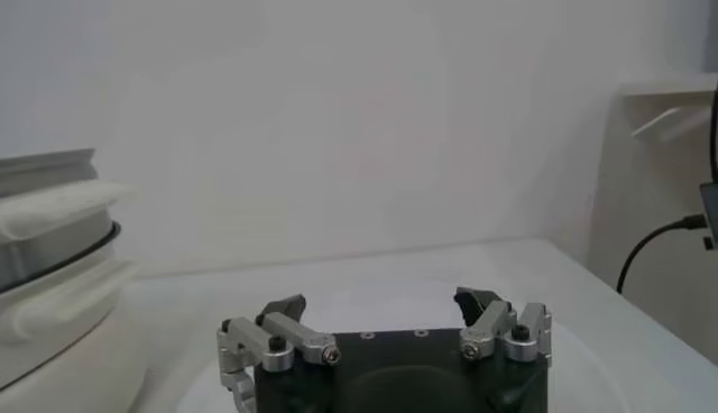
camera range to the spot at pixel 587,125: 52.9 centimeters
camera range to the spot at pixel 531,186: 56.2 centimeters
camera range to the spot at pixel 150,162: 57.7 centimeters
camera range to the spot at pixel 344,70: 52.5 centimeters
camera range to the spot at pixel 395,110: 53.9 centimeters
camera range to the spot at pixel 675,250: 54.8 centimeters
